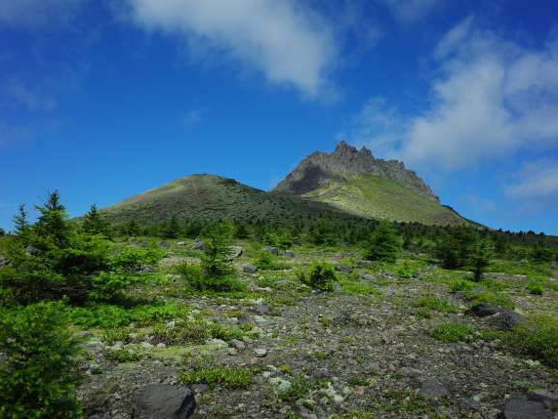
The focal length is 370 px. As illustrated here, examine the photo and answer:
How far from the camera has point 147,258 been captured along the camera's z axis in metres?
12.6

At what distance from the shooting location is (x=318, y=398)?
7.50 m

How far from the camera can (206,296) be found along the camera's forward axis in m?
14.8

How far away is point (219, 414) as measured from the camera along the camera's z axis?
673cm

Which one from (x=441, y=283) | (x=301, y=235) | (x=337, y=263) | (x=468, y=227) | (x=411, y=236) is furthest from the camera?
(x=411, y=236)

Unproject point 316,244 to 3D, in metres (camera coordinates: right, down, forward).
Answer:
(4.54, 4.29, 44.49)

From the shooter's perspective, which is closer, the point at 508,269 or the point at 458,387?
the point at 458,387

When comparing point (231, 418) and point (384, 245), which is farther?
point (384, 245)

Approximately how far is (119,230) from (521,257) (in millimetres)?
51912

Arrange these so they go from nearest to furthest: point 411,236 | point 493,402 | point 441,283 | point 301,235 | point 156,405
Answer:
1. point 156,405
2. point 493,402
3. point 441,283
4. point 301,235
5. point 411,236

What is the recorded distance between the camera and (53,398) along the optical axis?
512 cm

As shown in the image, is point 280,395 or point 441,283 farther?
point 441,283

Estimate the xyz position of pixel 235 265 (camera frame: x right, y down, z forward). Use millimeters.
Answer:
(-2808, 3620, 23848)

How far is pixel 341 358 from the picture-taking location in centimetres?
946

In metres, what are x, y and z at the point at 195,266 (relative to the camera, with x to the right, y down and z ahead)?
(-3.80, 2.59, 16.81)

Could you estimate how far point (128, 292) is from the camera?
571 inches

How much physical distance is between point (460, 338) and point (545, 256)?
1540 inches

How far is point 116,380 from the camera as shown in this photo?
298 inches

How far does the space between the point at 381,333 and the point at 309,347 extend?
2820 mm

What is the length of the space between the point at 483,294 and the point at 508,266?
20.4m

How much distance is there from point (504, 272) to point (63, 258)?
101 ft

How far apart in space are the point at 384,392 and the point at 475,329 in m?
6.23

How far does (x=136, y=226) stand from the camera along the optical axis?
161 ft
